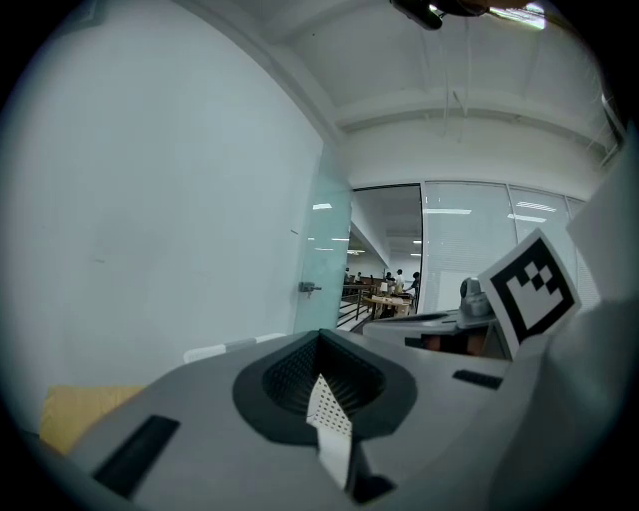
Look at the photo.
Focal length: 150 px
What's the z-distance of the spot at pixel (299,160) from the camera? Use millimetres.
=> ~1116 mm
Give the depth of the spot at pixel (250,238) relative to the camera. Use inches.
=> ~32.6 in
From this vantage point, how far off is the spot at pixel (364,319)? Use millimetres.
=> ~3714 mm
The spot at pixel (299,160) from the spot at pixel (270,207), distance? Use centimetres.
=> ~52.6 cm
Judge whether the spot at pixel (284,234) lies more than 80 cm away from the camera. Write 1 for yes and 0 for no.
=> 1
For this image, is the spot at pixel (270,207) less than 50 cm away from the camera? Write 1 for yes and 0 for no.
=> 0
